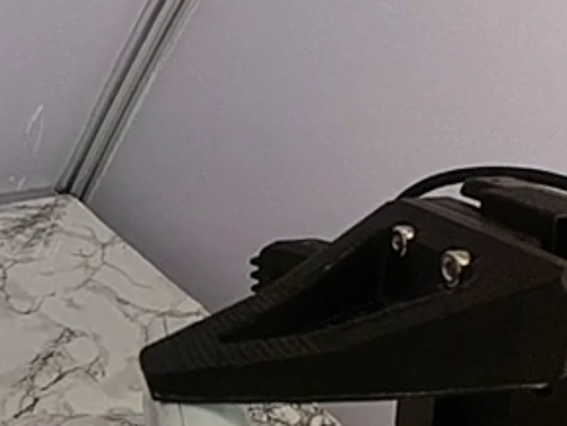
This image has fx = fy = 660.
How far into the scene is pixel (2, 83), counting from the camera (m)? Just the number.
0.592
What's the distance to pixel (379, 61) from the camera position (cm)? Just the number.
63.9
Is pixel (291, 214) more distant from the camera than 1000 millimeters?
No.
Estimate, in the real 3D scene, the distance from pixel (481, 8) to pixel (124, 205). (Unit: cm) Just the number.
45.4
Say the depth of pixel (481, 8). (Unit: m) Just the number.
0.594
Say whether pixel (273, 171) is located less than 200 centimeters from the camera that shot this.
Yes.
